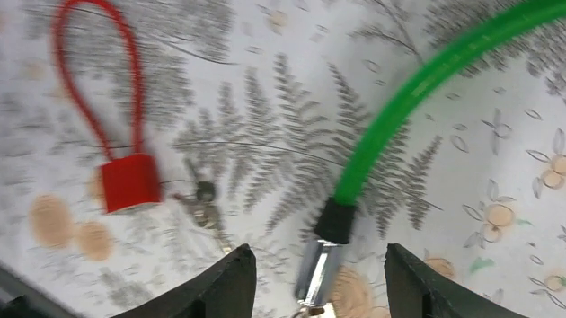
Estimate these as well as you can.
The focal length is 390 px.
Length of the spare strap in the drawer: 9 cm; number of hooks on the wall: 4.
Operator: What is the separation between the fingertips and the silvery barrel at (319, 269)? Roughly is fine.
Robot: 2 inches, roughly.
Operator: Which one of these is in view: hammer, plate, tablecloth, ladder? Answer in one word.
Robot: Tablecloth
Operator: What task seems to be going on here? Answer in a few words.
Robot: Grasping a green cord's metal end
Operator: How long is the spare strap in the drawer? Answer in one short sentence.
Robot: The spare strap in the drawer is 9 cm long.
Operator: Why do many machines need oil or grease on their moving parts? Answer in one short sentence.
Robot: It reduces friction and wear between parts that rub together.
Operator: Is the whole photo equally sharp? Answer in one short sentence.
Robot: No, the left side and the lower edge look blurrier than the middle.
